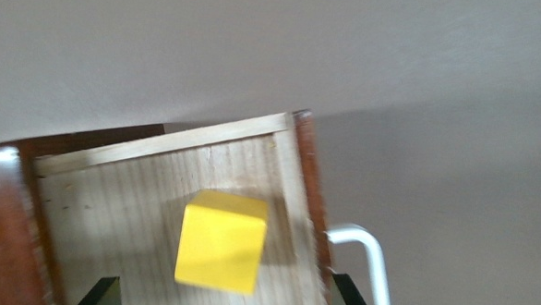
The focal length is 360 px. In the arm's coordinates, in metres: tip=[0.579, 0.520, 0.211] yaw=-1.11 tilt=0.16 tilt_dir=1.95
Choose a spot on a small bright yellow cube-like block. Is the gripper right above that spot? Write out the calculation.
Small bright yellow cube-like block: pixel (224, 225)
Going straight down, the gripper lands at: (237, 259)
Error right in the image ≈ -0.006 m
Error up in the image ≈ 0.019 m
Image right, in the arm's axes = (cos(yaw), sin(yaw)) = (cos(-1.11), sin(-1.11)) = (0.445, -0.896)
Image up, in the arm's axes = (-sin(yaw), cos(yaw)) = (0.896, 0.445)
Move = error right × image right + error up × image up = -0.006 × (0.445, -0.896) + 0.019 × (0.896, 0.445) = (0.014, 0.014) m
New position = tip + move = (0.579, 0.520) + (0.014, 0.014) = (0.593, 0.534) m
Distance to move = √(0.014² + 0.014²) = 0.01980 m
Lined up (within 0.02 m)? 0.01980 < 0.02, so yes
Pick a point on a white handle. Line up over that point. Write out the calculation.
White handle: pixel (352, 233)
Going straight down, the gripper lands at: (237, 259)
Error right in the image ≈ 0.065 m
Error up in the image ≈ 0.002 m
Image right, in the arm's axes = (cos(yaw), sin(yaw)) = (cos(-1.11), sin(-1.11)) = (0.445, -0.896)
Image up, in the arm's axes = (-sin(yaw), cos(yaw)) = (0.896, 0.445)
Move = error right × image right + error up × image up = 0.065 × (0.445, -0.896) + 0.002 × (0.896, 0.445) = (0.031, -0.057) m
New position = tip + move = (0.579, 0.520) + (0.031, -0.057) = (0.610, 0.463) m
Distance to move = √(0.031² + (-0.057)²) = 0.065 m
Already lined up (within 0.02 m)? 0.065 ≥ 0.02, so no
